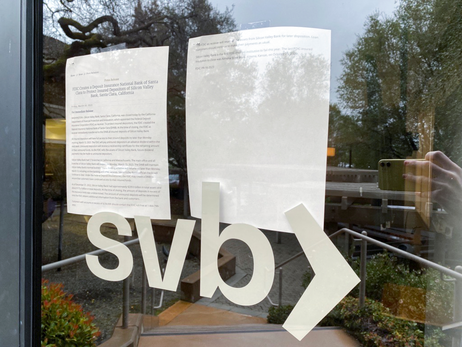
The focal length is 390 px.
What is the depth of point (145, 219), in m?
0.604
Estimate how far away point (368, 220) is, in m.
0.662
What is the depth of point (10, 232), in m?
0.573
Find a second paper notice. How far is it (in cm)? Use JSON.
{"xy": [259, 123], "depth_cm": 54.0}
